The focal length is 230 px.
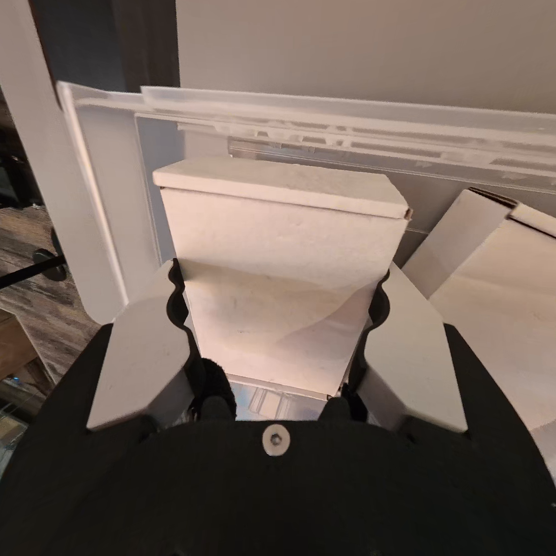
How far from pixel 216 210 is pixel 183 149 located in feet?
0.390

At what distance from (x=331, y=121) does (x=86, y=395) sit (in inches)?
6.80

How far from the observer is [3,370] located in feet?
7.223

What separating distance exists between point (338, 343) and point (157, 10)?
9.23 inches

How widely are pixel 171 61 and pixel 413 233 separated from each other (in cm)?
20.2

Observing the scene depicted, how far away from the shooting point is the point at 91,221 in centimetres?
25.3

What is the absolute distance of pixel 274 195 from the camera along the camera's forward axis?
0.305 feet

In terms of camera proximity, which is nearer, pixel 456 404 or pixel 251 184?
pixel 456 404

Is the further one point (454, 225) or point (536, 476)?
point (454, 225)

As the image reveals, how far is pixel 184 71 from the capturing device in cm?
15.8

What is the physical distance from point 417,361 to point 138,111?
0.785ft

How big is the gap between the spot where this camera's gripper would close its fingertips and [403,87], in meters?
0.116

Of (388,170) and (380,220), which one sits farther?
(388,170)

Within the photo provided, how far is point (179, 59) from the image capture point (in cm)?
15.5

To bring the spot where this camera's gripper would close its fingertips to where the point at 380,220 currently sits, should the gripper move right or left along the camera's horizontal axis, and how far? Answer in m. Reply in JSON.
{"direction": "right", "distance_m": 0.040}

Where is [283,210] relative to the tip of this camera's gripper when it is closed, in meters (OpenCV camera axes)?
(0.002, -0.013, -0.054)

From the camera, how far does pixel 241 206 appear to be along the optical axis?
0.325ft

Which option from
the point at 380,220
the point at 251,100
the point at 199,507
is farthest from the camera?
the point at 251,100

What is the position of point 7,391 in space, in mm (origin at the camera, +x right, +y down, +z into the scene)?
(-3761, 1572, 3242)

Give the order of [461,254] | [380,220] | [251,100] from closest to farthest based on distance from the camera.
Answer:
[380,220] → [461,254] → [251,100]

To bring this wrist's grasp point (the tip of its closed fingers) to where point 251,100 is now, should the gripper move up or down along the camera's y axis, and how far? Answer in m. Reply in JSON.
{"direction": "up", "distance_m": 0.089}

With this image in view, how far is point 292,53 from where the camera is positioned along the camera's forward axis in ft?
0.448

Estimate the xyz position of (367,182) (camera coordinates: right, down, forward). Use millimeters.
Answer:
(41, -44, 108)

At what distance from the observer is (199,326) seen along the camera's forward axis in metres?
0.147

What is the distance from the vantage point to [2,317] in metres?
2.128

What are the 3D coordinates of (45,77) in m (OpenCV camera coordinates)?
(-0.189, -0.163, 0.190)
